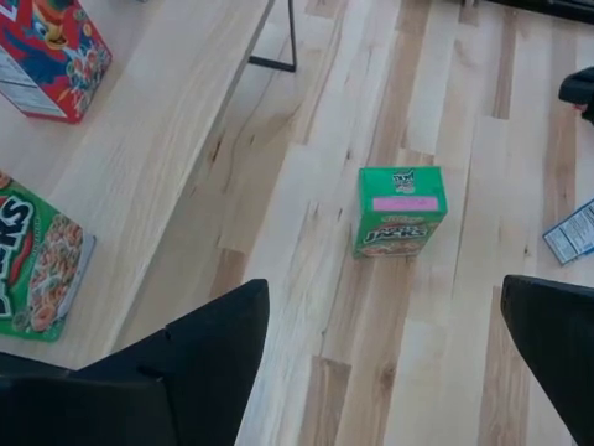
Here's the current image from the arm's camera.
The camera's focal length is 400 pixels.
- the green cereal box near (x=20, y=248) left or right of hand: Left
- the green cereal box near (x=20, y=248) z distance from camera: 0.208 metres
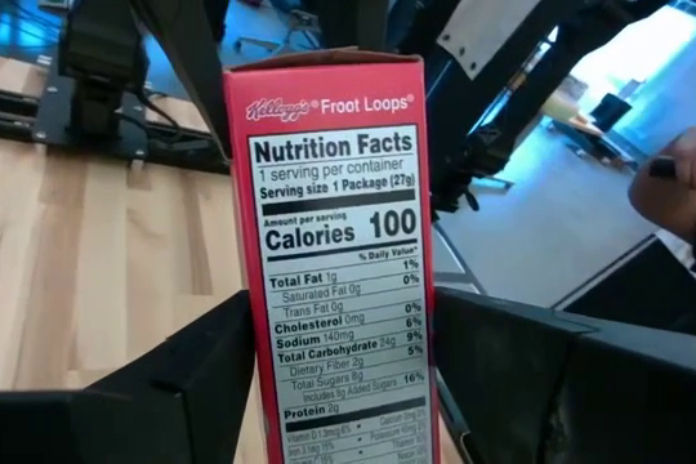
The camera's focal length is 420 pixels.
- the box near (x=328, y=123) z distance from camera: 0.091 metres
